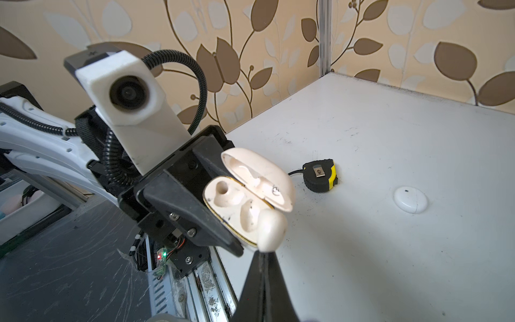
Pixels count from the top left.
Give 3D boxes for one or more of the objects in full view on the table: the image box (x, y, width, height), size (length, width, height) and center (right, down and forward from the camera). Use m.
1. black yellow tape measure: [289, 159, 49, 34], [0.093, 0.061, 0.034], [0.127, 0.036, 0.401] m

